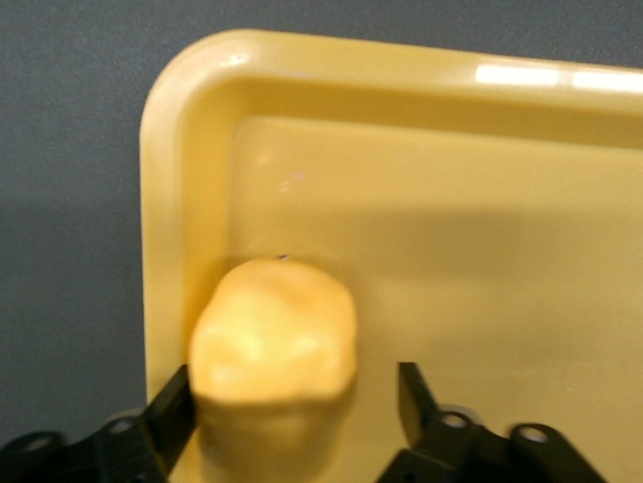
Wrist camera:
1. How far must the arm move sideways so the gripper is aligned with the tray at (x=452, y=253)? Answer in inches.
Right by 2.5 inches.
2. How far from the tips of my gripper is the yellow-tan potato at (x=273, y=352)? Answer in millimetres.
Roughly 59 millimetres.
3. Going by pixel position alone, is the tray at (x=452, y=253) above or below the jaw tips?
Above.
